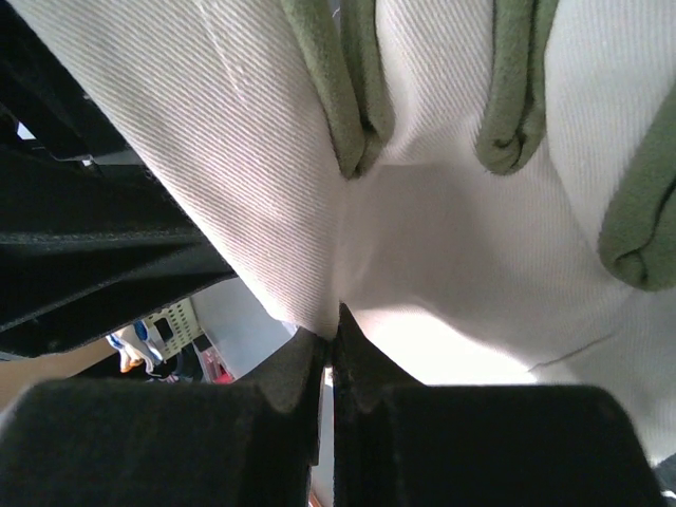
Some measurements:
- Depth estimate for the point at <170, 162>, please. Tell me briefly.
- 79 mm or so.
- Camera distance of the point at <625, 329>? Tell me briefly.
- Estimated at 106 mm.
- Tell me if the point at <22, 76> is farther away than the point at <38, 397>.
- yes
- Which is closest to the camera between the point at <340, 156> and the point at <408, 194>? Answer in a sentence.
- The closer one is the point at <340, 156>.
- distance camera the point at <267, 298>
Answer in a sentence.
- The point at <267, 298> sits about 103 mm away.
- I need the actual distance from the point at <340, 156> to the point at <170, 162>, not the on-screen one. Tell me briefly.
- Roughly 36 mm in a straight line.
